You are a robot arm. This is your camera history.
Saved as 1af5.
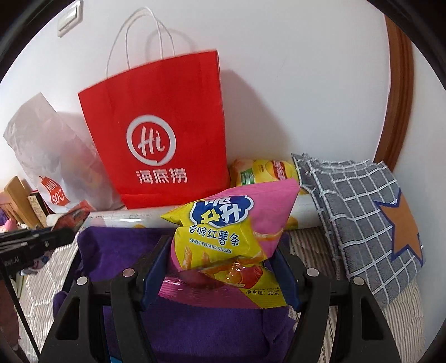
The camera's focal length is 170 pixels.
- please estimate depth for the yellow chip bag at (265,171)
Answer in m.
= 0.331
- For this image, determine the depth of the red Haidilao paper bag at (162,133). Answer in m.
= 0.226
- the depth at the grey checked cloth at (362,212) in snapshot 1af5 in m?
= 0.230
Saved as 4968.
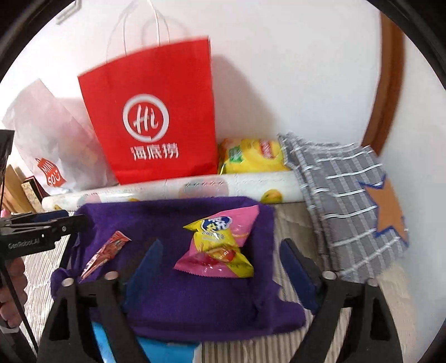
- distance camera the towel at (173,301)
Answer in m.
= 0.188
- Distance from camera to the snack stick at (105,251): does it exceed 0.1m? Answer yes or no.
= Yes.
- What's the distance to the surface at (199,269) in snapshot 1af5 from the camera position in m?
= 0.088
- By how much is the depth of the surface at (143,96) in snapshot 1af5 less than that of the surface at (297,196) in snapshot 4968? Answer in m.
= 0.103
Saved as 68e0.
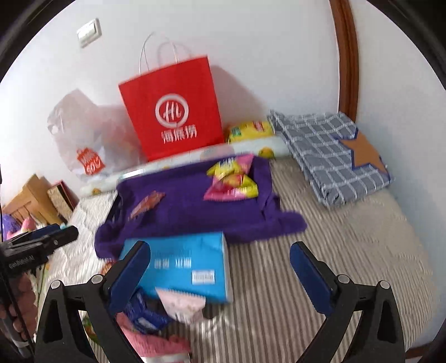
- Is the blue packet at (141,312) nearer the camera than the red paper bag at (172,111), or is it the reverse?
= blue packet
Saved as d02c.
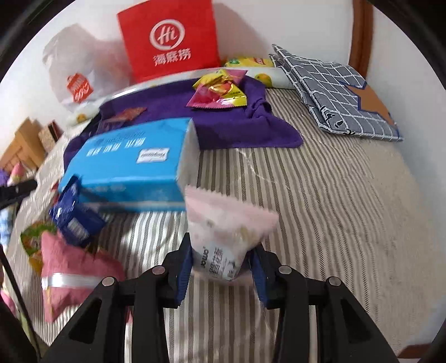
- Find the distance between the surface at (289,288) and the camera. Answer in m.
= 0.063
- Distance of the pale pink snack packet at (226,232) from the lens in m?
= 0.092
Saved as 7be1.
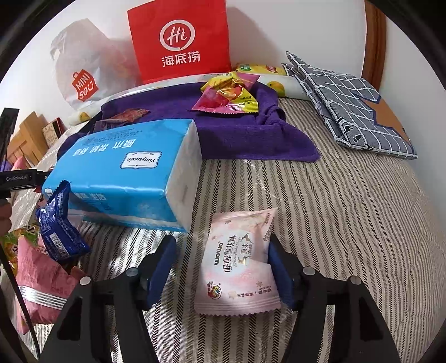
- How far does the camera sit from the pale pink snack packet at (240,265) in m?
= 0.087
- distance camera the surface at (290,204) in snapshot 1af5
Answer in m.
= 0.101
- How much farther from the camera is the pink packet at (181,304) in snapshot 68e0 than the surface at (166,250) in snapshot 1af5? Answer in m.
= 0.052
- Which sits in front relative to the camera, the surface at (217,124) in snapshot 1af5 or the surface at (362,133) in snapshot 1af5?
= surface at (217,124) in snapshot 1af5
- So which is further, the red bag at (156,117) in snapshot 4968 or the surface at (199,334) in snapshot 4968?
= red bag at (156,117) in snapshot 4968
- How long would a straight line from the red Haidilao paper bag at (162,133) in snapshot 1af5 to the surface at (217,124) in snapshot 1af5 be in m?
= 0.081
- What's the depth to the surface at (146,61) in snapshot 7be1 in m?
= 0.296
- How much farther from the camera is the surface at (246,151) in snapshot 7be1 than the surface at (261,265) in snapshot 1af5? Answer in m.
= 0.082
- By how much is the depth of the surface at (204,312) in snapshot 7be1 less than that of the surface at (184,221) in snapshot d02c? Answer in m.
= 0.071
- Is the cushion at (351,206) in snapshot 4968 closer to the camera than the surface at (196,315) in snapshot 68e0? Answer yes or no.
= No.
